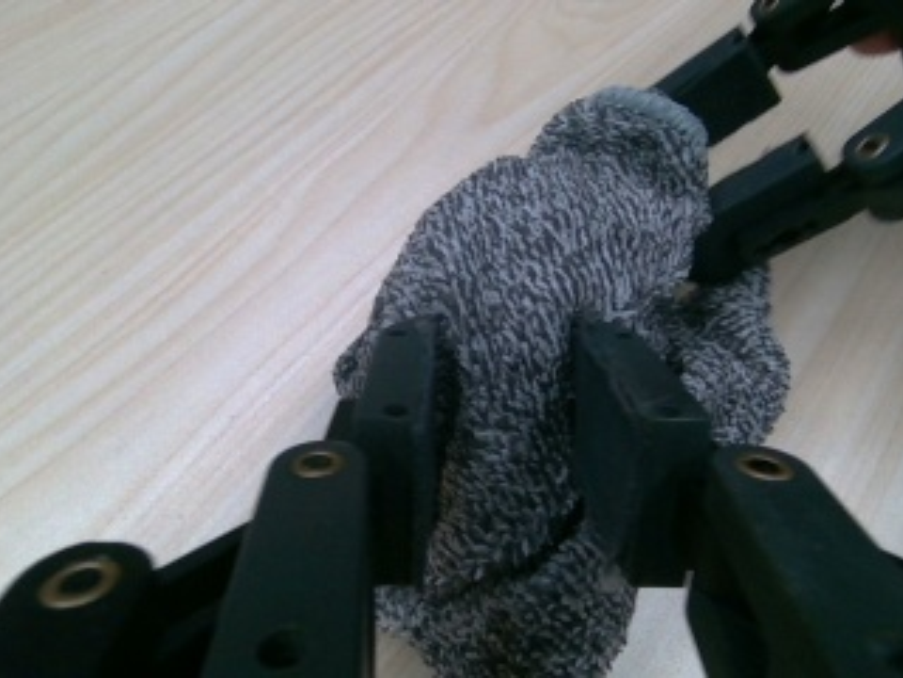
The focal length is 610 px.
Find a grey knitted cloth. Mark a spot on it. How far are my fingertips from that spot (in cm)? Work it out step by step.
Where the fingertips would meet: pixel (503, 380), depth: about 11.4 cm
Grey knitted cloth: pixel (554, 244), depth: about 10.1 cm
Forward = object depth - fingertip depth = 10.1 - 11.4 = -1.3 cm
Right of the fingertips: about 0.7 cm
Down from the fingertips: about -2.3 cm
Straight-line distance = sqrt(forward^2 + right^2 + down^2) = sqrt((-1.3)^2 + 0.7^2 + (-2.3)^2) = 2.7 cm
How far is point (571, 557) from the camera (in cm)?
9.6
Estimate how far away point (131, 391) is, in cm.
17.5
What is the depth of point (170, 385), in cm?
17.6
